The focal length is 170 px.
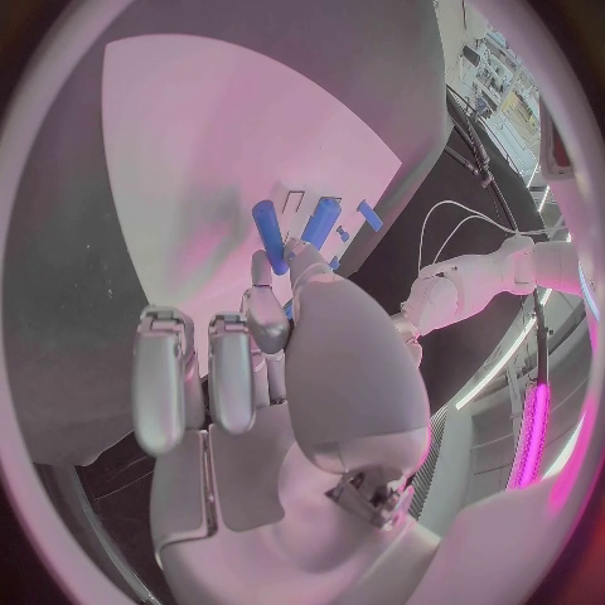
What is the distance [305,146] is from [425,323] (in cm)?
34.7

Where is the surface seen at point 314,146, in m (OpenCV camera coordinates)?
(0.014, -0.100, 0.115)

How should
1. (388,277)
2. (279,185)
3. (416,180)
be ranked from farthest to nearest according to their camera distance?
(388,277) > (416,180) > (279,185)

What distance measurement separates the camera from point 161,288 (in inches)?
4.22

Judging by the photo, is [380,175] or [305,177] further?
[380,175]

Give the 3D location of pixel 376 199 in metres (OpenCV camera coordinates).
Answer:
(0.153, -0.157, 0.285)

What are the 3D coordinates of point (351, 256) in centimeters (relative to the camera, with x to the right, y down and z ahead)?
(16.1, -10.8, 48.7)

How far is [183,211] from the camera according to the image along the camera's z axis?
0.276ft

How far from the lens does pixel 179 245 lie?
98mm

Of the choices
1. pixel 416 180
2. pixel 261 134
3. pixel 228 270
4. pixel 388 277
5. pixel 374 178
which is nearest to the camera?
pixel 261 134

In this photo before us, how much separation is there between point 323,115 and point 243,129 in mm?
64

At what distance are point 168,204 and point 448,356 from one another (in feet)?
4.076

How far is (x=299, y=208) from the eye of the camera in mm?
142

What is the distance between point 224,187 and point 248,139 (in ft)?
0.094

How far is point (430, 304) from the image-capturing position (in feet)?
0.936

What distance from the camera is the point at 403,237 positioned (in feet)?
2.027

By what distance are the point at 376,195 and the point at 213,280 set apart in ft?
0.955

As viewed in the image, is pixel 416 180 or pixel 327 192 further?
pixel 416 180

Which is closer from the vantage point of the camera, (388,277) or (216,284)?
(216,284)

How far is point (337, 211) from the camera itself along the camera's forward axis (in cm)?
15.3

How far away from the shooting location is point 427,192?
0.497 m

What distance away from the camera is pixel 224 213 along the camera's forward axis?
0.109 meters

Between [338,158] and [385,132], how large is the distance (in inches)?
3.40
